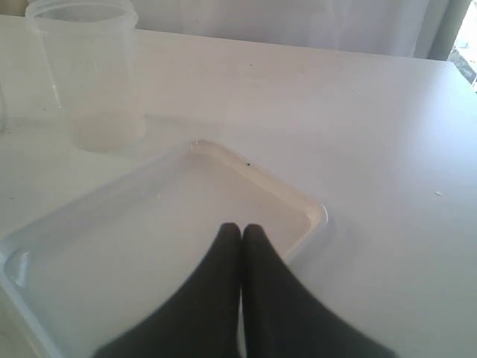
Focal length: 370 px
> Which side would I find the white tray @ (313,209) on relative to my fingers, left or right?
right
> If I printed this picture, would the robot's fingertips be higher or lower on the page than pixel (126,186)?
lower
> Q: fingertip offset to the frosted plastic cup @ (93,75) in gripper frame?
0.126m left, then 0.033m up, then 0.233m forward
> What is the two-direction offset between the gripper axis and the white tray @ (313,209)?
0.067m right, then 0.076m down
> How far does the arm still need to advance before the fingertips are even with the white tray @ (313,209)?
0.186m
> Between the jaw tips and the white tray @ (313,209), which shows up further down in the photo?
the jaw tips
